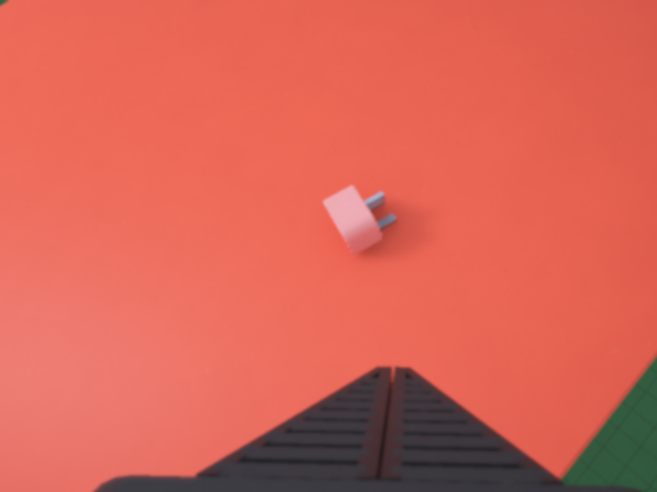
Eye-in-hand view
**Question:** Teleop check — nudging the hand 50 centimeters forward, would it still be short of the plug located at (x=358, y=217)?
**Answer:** no

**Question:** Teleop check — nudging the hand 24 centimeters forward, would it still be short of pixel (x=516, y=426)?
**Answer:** no

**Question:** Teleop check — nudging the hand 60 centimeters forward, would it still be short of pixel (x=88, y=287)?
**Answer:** no

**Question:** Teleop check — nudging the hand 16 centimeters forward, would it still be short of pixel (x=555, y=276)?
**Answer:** yes

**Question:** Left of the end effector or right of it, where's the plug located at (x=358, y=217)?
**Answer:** left

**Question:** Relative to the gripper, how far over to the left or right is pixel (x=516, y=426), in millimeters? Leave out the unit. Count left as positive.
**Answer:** -70

